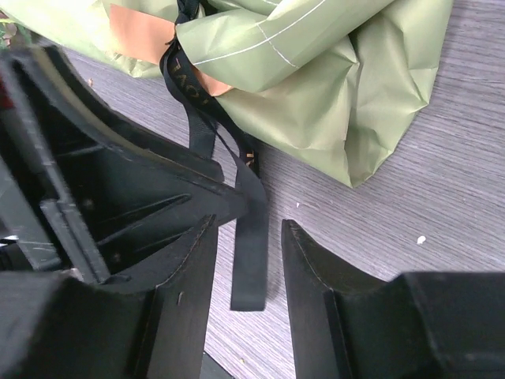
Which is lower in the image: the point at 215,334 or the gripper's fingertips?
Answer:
the point at 215,334
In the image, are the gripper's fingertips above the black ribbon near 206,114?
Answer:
no
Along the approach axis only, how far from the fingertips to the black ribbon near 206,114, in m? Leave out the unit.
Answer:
0.096
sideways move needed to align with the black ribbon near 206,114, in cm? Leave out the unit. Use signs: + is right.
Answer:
-3.1
